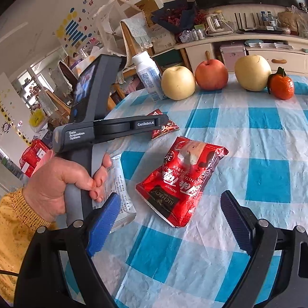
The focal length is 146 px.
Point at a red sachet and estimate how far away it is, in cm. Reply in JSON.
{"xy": [184, 178], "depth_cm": 16.5}
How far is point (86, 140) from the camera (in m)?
0.123
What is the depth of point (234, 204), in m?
0.090
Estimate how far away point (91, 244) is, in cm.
6.0
